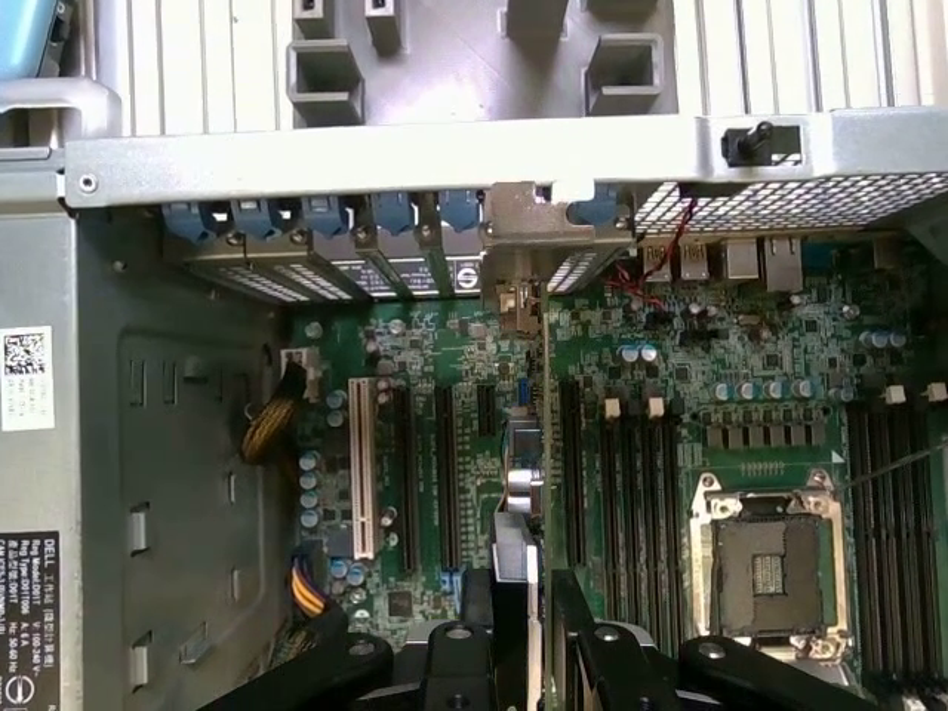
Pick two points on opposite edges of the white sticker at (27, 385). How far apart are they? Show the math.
Real span ≈ 2.6 cm
Edges: (27, 328), (27, 430)
Apparent span = 430 - 328 = 102 px
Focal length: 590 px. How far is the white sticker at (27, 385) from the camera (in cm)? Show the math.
Distance = focal length × real span / apparent span = 590 × 2.6 / 102 = 15.0 cm
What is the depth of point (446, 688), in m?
0.080
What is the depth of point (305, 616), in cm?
25.5
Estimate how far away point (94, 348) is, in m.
0.152
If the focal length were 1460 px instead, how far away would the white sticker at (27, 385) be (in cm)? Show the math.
Distance = focal length × real span / apparent span = 1460 × 2.6 / 102 = 37.2 cm
